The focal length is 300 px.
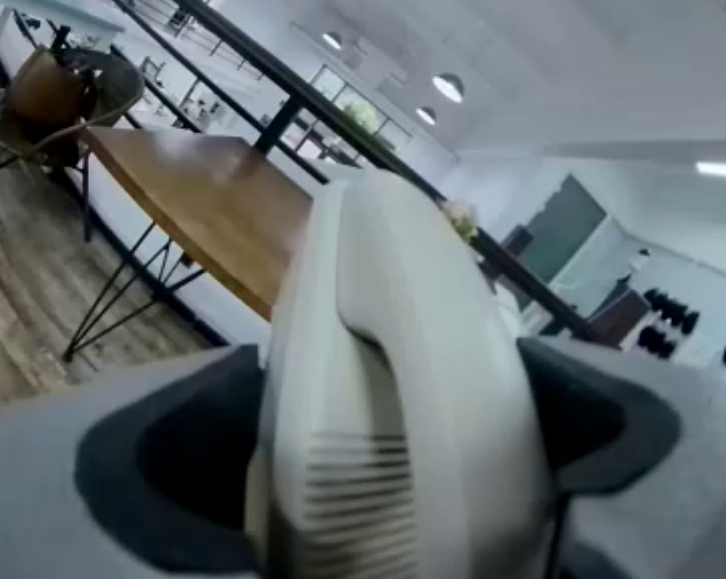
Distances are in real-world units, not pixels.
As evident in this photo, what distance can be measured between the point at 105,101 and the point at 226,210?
1.145m

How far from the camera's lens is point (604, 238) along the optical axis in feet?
13.968

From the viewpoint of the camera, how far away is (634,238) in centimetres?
394.5

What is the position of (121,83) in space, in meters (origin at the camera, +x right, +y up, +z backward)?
(-1.196, 0.895, -1.012)

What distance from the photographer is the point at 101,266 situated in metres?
1.386

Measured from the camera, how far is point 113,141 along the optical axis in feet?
1.768

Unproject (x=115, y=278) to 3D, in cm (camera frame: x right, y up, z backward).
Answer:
(-131.2, -1.6, -140.6)

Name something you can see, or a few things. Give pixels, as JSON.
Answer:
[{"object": "handset", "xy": [399, 463]}]

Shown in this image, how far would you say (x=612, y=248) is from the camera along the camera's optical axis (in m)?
4.289

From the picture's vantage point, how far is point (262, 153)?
122.4cm

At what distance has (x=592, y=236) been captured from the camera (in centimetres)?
427.7

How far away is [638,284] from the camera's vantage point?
12.059 feet
